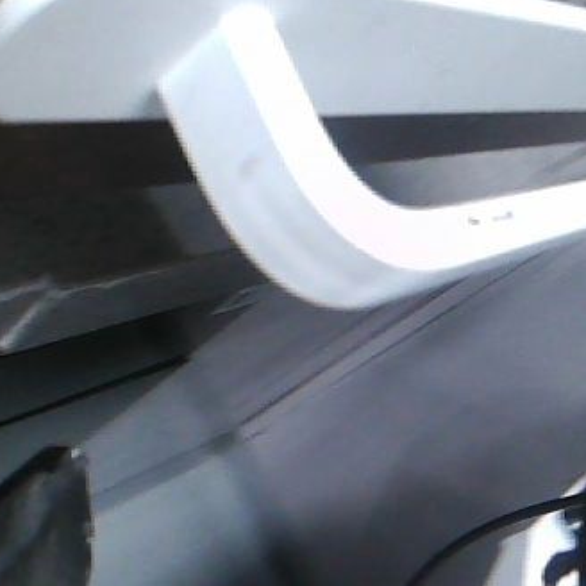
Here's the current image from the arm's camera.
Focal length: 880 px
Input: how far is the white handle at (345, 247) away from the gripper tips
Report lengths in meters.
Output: 0.045
